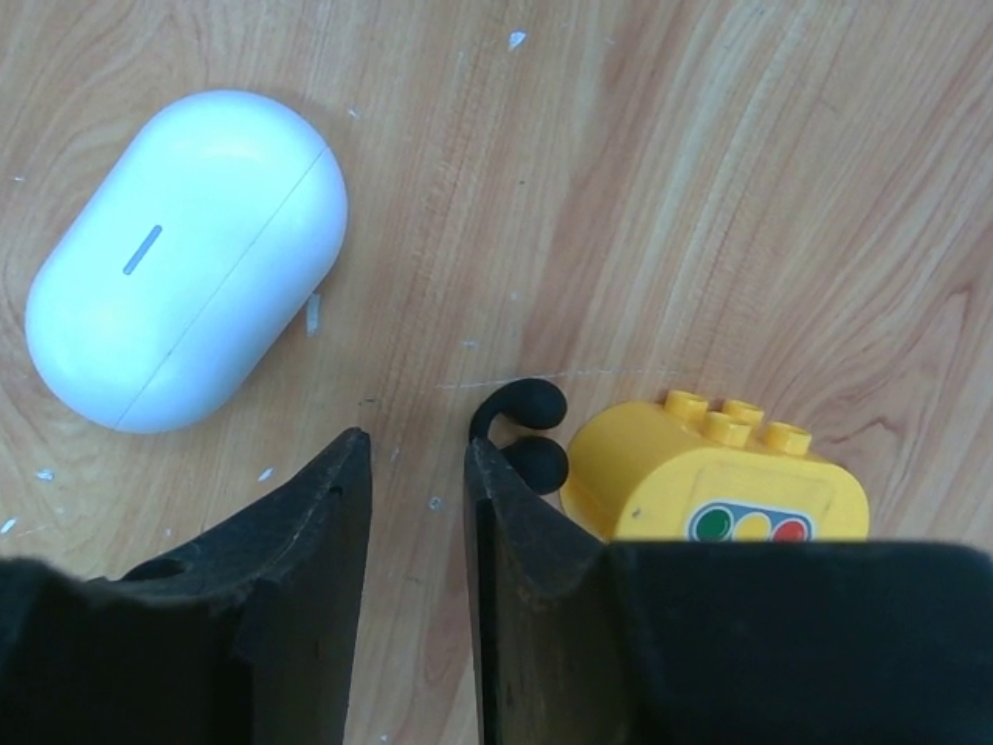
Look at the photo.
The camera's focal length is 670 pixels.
[INFO] jaw tips to the black earbud seen at (528, 399) forward along the gripper's axis (meters): 0.009
[INFO] gripper tip distance to the yellow traffic-light block seen at (688, 472) (meters): 0.058
[INFO] the black earbud seen at (528, 399) lateral offset from jaws (meters; use signs: + is right): +0.025
